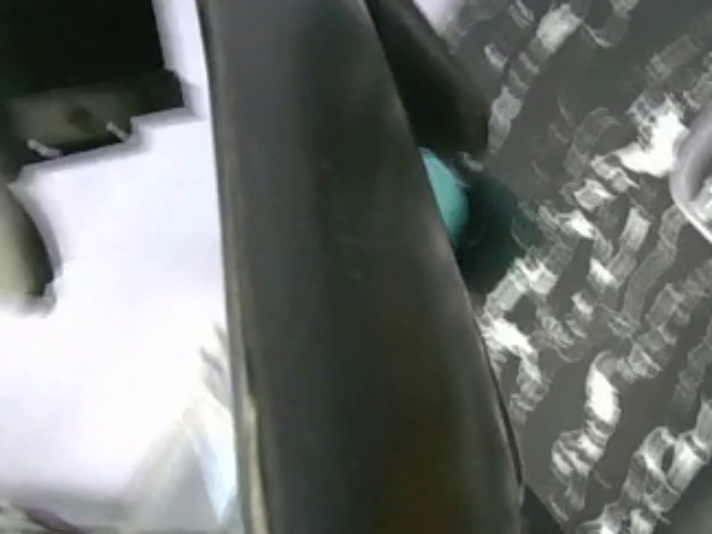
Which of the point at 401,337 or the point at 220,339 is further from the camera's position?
the point at 220,339

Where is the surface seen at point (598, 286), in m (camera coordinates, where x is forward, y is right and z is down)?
(0.470, 0.135, 0.011)

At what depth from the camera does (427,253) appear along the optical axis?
0.089m

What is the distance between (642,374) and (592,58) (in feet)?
0.655

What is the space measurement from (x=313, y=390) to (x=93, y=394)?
2.537ft

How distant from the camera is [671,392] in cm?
41.4

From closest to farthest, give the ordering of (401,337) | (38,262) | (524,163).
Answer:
1. (401,337)
2. (38,262)
3. (524,163)

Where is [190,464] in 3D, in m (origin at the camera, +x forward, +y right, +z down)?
(0.799, -0.152, 0.183)

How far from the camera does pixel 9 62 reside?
197 millimetres

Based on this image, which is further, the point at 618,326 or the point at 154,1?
the point at 618,326

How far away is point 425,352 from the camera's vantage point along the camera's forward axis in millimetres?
81

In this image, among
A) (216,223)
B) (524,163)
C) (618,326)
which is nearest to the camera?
(618,326)

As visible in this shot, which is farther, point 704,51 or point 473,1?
point 473,1

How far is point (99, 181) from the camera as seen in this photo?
677mm

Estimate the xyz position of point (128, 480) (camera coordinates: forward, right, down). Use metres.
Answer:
(0.887, -0.230, 0.218)

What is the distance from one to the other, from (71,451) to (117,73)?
2.279 ft

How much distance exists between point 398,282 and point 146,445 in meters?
0.829

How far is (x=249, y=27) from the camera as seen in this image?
0.098m

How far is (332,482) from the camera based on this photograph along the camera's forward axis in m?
0.070

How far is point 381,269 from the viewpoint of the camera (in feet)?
0.274

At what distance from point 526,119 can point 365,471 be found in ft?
1.654

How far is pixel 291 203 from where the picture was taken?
0.277ft

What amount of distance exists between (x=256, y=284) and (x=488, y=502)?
2.9cm
